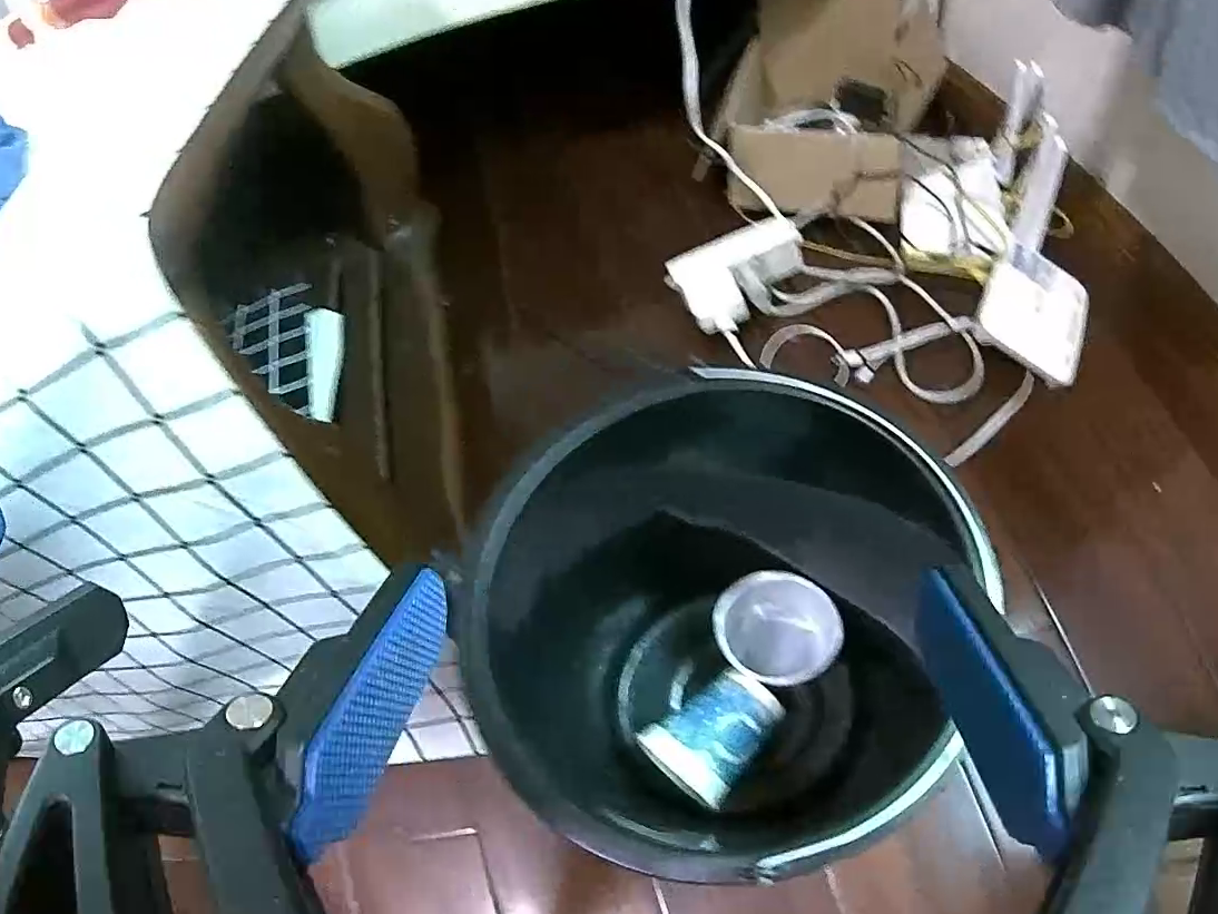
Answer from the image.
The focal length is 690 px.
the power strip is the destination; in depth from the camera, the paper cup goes farther
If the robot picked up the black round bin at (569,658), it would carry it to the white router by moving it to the right in the frame.
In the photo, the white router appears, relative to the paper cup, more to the right.
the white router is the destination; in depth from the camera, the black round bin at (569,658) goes farther
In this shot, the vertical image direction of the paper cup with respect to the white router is down.
